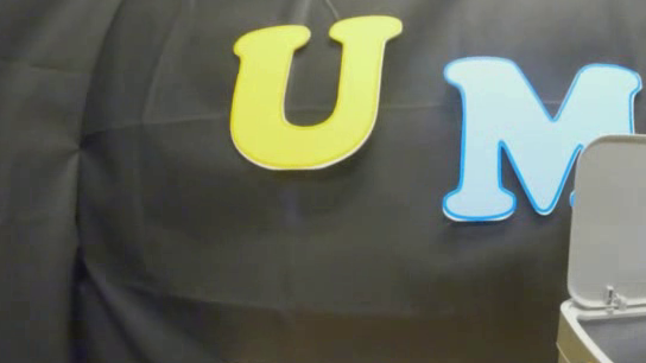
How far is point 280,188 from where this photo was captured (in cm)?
74.7

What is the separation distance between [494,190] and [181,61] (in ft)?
2.689

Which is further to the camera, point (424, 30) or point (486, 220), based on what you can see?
point (424, 30)

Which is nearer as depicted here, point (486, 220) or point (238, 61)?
point (486, 220)

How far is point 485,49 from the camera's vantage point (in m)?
0.677

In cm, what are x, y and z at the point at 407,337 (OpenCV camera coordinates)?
(14.0, 33.2, 64.9)

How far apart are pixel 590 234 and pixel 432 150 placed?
36.9 centimetres

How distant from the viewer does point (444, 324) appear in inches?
24.69

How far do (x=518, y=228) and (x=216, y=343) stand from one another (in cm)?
71.7

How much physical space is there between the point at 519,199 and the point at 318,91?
46.2cm

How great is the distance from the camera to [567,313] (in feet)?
1.046

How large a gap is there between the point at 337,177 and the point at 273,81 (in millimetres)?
275

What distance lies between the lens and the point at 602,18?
0.596 m

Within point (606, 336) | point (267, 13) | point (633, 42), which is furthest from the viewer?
point (267, 13)

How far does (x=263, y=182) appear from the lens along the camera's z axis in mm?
761

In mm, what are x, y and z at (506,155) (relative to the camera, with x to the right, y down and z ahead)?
(331, -57, 634)

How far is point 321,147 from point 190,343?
60.8cm

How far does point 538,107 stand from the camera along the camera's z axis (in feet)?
2.034

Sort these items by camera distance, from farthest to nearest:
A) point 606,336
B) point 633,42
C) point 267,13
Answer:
point 267,13
point 633,42
point 606,336

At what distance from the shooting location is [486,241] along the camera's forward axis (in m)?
0.613

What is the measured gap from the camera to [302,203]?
2.397 ft

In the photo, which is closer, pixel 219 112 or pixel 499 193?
pixel 499 193

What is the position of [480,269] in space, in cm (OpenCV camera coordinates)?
(27.2, 18.0, 61.2)
